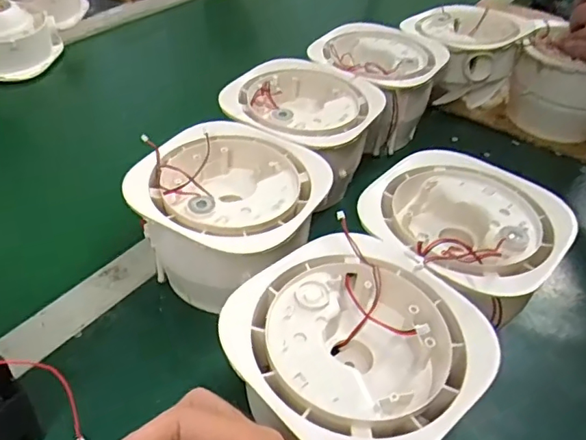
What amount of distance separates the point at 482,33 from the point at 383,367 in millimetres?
562

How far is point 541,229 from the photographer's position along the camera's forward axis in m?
0.391

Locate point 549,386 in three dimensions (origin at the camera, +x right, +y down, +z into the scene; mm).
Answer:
(190, 123, 397)

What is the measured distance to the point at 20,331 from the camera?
400 millimetres

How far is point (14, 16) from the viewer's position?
2.297 ft

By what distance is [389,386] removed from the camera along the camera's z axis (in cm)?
30.9

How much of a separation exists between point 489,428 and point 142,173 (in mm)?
310

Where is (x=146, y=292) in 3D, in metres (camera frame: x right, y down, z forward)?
(-0.122, 0.061, 0.440)

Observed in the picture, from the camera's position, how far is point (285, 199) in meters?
0.396

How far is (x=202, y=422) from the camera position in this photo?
23.0 cm

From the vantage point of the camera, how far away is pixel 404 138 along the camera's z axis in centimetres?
63.2

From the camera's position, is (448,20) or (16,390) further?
(448,20)

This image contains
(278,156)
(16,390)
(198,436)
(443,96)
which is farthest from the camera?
(443,96)

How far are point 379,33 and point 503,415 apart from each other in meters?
0.458

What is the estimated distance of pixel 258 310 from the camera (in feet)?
1.037

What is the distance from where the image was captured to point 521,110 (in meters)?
0.718

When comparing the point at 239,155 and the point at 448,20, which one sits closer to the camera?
the point at 239,155

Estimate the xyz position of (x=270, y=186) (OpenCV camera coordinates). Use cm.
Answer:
(-1.7, -2.6, 41.0)

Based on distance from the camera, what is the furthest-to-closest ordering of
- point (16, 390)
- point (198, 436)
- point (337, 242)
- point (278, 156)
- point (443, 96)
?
1. point (443, 96)
2. point (278, 156)
3. point (337, 242)
4. point (16, 390)
5. point (198, 436)

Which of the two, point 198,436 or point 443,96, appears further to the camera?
point 443,96

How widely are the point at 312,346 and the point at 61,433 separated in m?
0.176

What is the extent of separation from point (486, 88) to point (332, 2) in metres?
1.137
